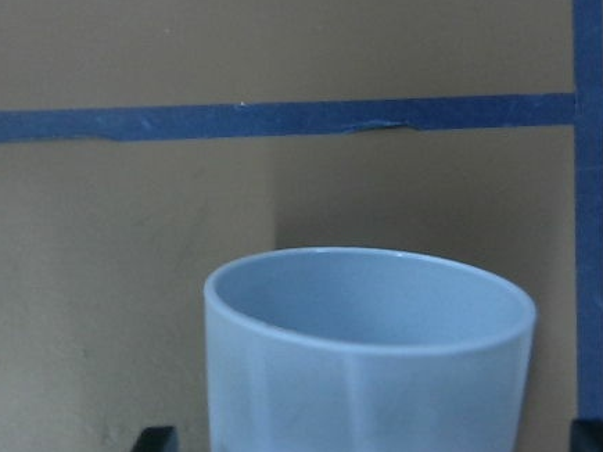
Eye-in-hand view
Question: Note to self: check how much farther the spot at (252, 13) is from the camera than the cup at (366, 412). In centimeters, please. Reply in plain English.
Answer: The camera's distance to the spot at (252, 13) is greater than its distance to the cup at (366, 412) by 4 cm.

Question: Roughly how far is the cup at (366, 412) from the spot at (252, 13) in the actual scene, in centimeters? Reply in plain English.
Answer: distance from the cup at (366, 412) to the spot at (252, 13) is roughly 12 cm

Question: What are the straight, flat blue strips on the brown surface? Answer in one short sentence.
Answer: They look like strips of blue tape stuck to the surface.

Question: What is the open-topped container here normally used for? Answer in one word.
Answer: Drinking

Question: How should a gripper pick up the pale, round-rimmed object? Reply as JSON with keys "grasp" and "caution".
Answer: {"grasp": "pinch the wall at the rim, with one finger inside and one outside", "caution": "grip gently and keep it upright in case it is breakable or holds something"}

